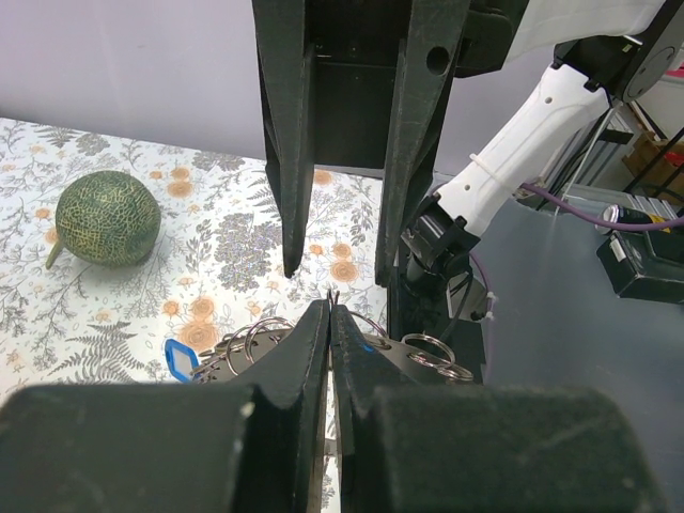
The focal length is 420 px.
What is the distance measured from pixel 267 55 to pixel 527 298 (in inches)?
23.31

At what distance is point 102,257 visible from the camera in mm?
501

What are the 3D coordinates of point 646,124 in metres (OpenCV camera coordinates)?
(1.677, -0.729, 2.222)

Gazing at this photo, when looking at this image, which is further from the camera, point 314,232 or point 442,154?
point 442,154

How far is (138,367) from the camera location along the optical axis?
1.567 feet

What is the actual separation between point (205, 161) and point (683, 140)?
2249 millimetres

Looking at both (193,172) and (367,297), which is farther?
(193,172)

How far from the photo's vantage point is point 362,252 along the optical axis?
64.4cm

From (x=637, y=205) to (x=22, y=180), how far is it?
1.122m

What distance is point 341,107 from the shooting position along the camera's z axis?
0.606ft

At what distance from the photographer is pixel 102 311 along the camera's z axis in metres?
0.518

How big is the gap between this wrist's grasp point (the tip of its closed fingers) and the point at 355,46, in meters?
0.104

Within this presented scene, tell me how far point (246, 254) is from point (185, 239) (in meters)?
0.093

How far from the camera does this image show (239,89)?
70.7cm

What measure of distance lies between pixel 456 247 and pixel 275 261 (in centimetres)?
25.7

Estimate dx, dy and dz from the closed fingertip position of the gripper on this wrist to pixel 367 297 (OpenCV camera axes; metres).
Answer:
(0.048, 0.034, 0.439)

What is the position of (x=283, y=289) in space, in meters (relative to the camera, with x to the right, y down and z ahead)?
(-0.069, 0.040, 0.579)

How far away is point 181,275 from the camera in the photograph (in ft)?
1.873

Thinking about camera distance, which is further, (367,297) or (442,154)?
(442,154)

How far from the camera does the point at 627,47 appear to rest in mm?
382

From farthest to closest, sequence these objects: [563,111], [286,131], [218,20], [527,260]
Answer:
[527,260]
[218,20]
[563,111]
[286,131]

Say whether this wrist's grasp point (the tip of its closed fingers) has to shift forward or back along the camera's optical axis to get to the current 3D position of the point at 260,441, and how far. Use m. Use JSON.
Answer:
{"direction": "back", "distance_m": 0.113}

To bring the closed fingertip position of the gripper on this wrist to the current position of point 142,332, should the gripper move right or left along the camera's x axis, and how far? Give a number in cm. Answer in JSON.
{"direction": "left", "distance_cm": 23.0}

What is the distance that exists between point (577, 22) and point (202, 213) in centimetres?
52.7

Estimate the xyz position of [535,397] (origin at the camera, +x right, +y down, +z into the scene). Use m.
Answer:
(0.016, 0.011, 0.033)

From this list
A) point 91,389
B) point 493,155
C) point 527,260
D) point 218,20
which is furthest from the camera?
point 527,260

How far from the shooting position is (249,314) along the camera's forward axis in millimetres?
545
